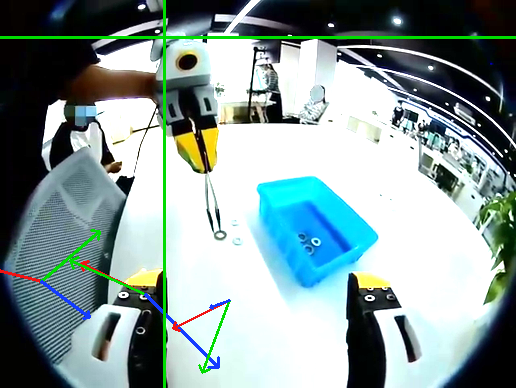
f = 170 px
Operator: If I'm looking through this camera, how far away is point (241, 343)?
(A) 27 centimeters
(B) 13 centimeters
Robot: B
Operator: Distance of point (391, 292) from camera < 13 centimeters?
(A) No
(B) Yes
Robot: B
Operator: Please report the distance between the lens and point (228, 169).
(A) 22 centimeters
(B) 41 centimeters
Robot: B
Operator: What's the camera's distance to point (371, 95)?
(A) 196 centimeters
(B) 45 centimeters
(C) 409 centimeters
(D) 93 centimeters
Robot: C
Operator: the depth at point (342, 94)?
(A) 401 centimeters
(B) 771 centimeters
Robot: A
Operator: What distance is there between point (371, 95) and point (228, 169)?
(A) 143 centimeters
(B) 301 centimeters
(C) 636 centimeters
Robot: C
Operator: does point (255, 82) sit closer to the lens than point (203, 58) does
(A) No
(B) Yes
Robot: A
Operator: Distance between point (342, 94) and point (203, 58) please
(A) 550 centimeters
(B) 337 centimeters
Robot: A
